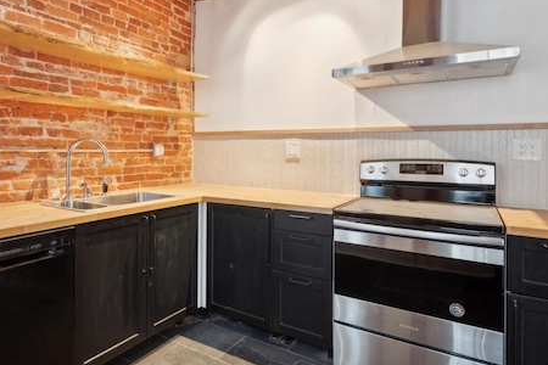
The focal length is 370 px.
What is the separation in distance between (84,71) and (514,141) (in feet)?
9.58

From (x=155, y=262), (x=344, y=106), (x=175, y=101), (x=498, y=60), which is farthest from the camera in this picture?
(x=175, y=101)

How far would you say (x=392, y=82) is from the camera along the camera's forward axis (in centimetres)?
257

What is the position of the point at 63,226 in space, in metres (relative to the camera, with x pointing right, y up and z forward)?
(-1.05, -0.22, 1.77)

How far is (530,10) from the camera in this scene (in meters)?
2.31

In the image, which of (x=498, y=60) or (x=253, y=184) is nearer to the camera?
(x=498, y=60)

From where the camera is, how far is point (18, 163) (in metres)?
2.17

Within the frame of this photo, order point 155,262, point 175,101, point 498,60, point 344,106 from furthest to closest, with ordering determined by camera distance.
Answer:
point 175,101 > point 344,106 > point 155,262 > point 498,60

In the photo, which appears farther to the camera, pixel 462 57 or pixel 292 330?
pixel 292 330

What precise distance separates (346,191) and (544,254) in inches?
52.0

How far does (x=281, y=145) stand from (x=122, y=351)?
1907 mm

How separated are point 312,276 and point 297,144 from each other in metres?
1.16

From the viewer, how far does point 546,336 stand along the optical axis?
1.81 meters

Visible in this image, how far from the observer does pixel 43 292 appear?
170cm

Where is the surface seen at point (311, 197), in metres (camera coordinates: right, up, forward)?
(0.26, -0.10, 2.69)

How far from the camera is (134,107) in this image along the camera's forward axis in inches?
100

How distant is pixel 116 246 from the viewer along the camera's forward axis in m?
2.07

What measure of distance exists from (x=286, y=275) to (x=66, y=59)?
2.11 metres

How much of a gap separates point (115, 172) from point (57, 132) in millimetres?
549

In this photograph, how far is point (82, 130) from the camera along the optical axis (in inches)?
99.9

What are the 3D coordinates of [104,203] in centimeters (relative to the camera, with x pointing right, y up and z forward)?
(-121, -15, 254)

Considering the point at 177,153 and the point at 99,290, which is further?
the point at 177,153

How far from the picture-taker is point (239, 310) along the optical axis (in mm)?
2668
